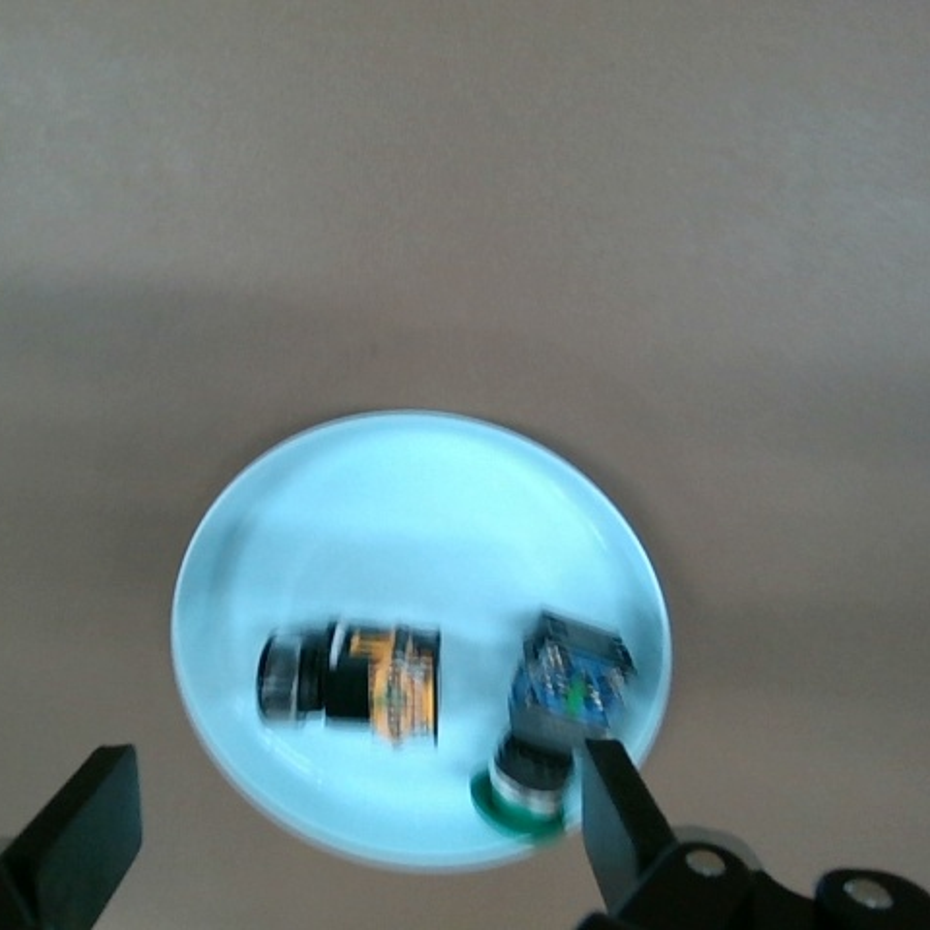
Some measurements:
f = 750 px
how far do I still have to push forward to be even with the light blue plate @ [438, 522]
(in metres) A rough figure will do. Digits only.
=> 0.12
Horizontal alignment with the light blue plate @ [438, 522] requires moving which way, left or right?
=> right
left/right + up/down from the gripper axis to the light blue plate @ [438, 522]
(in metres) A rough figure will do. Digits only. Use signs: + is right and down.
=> [0.02, -0.03]
